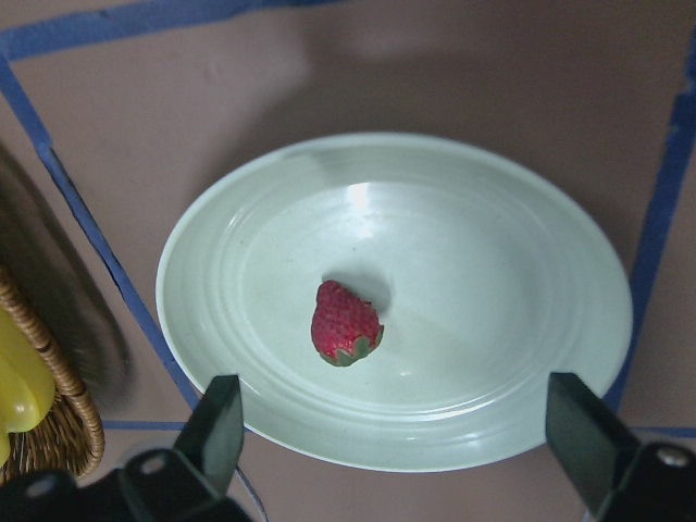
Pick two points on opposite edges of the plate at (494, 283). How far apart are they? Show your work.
Real size ≈ 18.8 cm
Edges: (157, 302), (630, 302)
Apparent size = 630 - 157 = 473 px
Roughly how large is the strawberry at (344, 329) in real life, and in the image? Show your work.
Real size ≈ 3.0 cm
Edges: (314, 311), (374, 348)
Apparent size = sqrt((374 - 314)^2 + (348 - 311)^2) = 70 px
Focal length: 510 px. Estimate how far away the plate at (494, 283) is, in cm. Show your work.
Depth = focal length * real size / apparent size = 510 * 18.8 / 473 = 20.3 cm
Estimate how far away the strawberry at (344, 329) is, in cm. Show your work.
Depth = focal length * real size / apparent size = 510 * 3.0 / 70 = 21.9 cm
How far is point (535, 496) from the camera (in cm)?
32.9
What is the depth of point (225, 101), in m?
0.180
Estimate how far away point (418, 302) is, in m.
0.221
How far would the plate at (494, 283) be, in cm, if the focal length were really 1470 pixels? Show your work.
Depth = focal length * real size / apparent size = 1470 * 18.8 / 473 = 58.4 cm
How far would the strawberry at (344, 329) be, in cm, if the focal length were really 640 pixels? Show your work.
Depth = focal length * real size / apparent size = 640 * 3.0 / 70 = 27.4 cm
